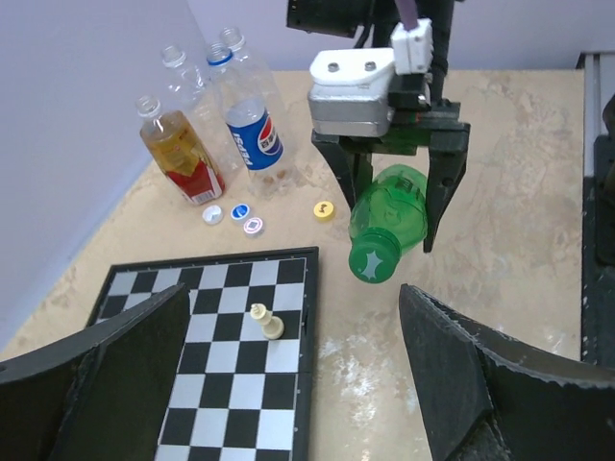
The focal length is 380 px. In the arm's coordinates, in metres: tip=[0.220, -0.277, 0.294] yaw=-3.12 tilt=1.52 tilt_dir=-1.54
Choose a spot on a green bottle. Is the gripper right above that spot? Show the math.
Green bottle: pixel (387, 226)
Going straight down, the gripper lands at: (380, 434)
Offset right in the picture ≈ 0.041 m
Offset up in the picture ≈ 0.087 m
Picture right, in the arm's axes = (cos(yaw), sin(yaw)) = (cos(-3.12), sin(-3.12)) = (-1.000, -0.022)
Picture up, in the arm's axes = (-sin(yaw), cos(yaw)) = (0.022, -1.000)
Move = offset right * picture right + offset up * picture up = 0.041 * (-1.000, -0.022) + 0.087 * (0.022, -1.000) = (-0.039, -0.088) m
Goal = tip + move = (0.220, -0.277) + (-0.039, -0.088) = (0.181, -0.365) m
Length of the move = sqrt((-0.039)^2 + (-0.088)^2) = 0.096 m
Lined up (within 0.02 m)? 0.096 >= 0.02, so no
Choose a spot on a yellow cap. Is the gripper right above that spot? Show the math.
Yellow cap: pixel (323, 210)
Going straight down, the gripper lands at: (380, 434)
Offset right in the picture ≈ -0.044 m
Offset up in the picture ≈ 0.282 m
Picture right, in the arm's axes = (cos(yaw), sin(yaw)) = (cos(-3.12), sin(-3.12)) = (-1.000, -0.022)
Picture up, in the arm's axes = (-sin(yaw), cos(yaw)) = (0.022, -1.000)
Move = offset right * picture right + offset up * picture up = -0.044 * (-1.000, -0.022) + 0.282 * (0.022, -1.000) = (0.050, -0.281) m
Goal = tip + move = (0.220, -0.277) + (0.050, -0.281) = (0.270, -0.558) m
Length of the move = sqrt(0.050^2 + (-0.281)^2) = 0.285 m
Lined up (within 0.02 m)? 0.285 >= 0.02, so no
